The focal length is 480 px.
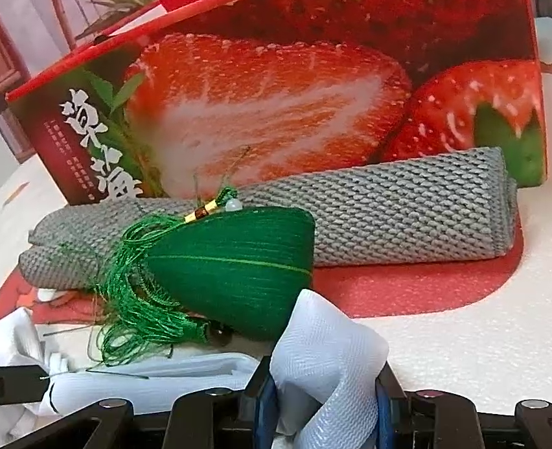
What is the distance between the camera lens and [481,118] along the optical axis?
0.676ft

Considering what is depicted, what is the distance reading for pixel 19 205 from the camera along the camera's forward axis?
1.684 feet

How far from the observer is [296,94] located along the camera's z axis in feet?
0.74

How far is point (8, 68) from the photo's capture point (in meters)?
0.85

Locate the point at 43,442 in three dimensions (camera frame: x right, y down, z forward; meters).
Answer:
(-0.042, 0.037, 0.071)

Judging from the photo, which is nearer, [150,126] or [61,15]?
[150,126]

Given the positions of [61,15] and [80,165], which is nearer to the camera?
[80,165]

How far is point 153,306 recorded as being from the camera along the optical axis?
9.45 inches

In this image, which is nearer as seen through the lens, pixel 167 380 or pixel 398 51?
pixel 167 380

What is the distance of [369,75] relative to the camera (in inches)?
8.24

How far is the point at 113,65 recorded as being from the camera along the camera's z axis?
24.3cm

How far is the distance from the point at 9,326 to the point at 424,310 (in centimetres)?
20.8

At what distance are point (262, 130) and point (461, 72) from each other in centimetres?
10.2

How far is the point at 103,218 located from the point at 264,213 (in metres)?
0.13

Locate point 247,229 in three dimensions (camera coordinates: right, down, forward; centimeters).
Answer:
(-1.2, 0.2, 19.8)

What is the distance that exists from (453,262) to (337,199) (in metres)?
0.06

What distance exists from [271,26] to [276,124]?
2.03 inches

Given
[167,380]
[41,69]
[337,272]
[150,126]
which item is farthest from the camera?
[41,69]

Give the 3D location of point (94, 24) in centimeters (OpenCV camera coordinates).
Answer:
(-31.7, -34.5, 74.4)

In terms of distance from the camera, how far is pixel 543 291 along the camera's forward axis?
0.561 ft

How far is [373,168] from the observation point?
21.2cm

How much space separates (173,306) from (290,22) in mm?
149

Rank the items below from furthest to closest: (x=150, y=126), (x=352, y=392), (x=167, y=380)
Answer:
(x=150, y=126), (x=167, y=380), (x=352, y=392)
